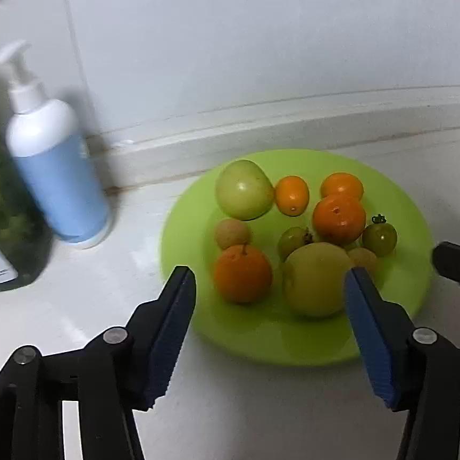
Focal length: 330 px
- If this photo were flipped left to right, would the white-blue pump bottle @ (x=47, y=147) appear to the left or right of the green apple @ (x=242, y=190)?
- Right.
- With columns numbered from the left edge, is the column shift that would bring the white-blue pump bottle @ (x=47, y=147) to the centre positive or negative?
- Positive.
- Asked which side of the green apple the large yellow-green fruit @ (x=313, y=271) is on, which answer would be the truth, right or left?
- Right.
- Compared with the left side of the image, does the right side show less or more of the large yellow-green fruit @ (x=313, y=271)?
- More.
